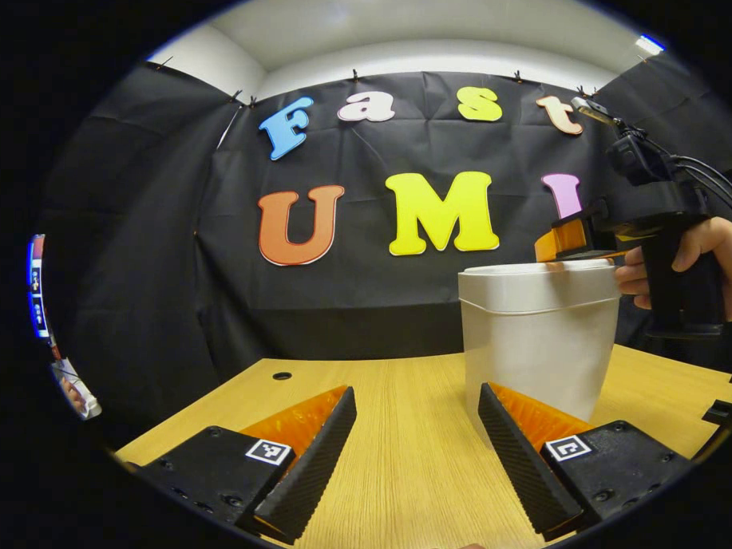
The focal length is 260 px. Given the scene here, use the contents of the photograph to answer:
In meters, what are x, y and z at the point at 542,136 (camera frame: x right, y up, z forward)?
(0.610, 0.603, 0.644)

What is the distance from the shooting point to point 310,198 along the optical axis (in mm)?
770

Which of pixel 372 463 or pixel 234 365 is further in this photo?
pixel 234 365

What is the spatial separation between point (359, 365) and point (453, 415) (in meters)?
0.356

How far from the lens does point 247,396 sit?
1.594ft

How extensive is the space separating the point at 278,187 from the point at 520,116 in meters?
0.954

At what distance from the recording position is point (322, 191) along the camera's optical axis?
77.0cm

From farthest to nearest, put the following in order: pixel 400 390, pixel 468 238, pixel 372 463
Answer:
1. pixel 468 238
2. pixel 400 390
3. pixel 372 463

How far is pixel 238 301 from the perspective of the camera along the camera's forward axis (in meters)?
0.744

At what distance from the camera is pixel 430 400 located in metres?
0.432

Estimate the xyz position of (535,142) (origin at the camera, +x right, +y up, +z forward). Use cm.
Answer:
(57.4, 56.4, 65.5)

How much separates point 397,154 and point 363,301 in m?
0.543

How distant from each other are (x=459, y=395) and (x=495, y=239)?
0.528 meters

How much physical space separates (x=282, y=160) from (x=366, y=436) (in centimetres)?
91.9

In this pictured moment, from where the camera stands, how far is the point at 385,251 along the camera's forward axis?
0.736 meters

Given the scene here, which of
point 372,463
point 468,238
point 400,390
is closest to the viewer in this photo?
point 372,463

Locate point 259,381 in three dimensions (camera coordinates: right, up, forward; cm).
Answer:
(-29.7, -30.9, 57.7)

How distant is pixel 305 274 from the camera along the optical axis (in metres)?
0.743

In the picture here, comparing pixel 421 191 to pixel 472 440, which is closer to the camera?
pixel 472 440

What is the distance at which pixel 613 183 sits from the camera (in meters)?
0.543

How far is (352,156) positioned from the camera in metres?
0.776

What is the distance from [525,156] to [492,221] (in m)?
0.329

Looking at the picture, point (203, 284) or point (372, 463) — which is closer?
point (372, 463)
